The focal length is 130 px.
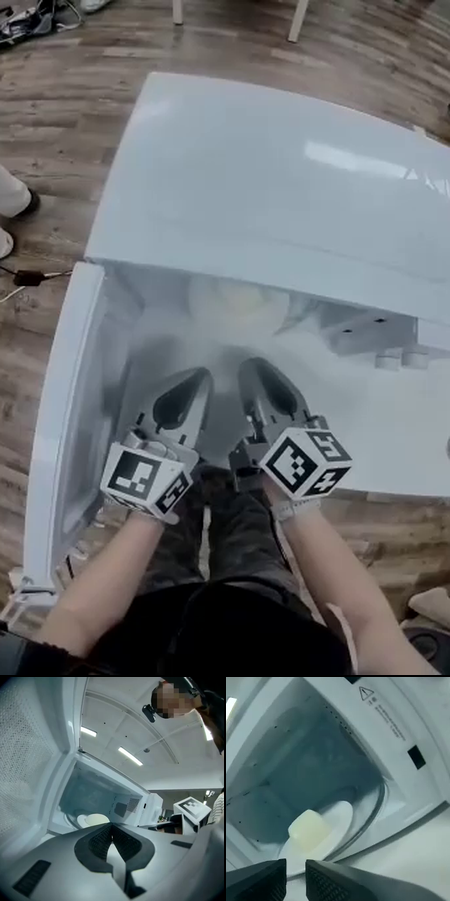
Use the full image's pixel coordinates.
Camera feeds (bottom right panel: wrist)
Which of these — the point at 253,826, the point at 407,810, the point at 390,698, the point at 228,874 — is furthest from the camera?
the point at 253,826

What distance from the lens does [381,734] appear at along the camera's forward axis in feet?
0.39

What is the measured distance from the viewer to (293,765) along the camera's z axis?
0.38 m

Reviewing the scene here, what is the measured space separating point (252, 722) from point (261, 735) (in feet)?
0.09

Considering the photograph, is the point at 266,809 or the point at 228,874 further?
the point at 266,809

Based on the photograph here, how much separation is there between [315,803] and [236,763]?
29.6 centimetres

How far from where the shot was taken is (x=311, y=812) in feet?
0.60

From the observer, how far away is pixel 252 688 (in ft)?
0.32

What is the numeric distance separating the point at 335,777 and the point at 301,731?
166 millimetres

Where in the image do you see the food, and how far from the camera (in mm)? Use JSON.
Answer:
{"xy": [307, 828], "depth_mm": 171}

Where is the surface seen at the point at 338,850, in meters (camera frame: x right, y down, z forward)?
(0.004, 0.073, 0.144)

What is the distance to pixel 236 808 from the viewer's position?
22.7 centimetres

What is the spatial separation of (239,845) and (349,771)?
341mm

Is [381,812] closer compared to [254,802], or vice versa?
[381,812]

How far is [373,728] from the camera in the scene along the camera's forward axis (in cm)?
11.9

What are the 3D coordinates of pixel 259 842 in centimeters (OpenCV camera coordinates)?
(-17.6, 12.6, 23.8)

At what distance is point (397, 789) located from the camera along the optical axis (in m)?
0.14

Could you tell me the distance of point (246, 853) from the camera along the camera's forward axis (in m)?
0.19
